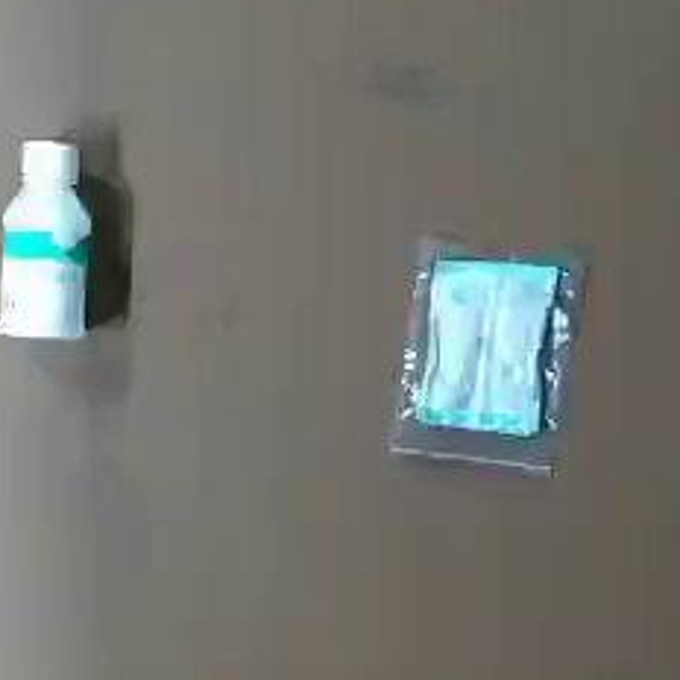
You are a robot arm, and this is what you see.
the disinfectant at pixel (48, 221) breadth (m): 0.042
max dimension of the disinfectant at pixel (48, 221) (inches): 3.9
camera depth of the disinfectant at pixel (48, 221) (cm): 57.3
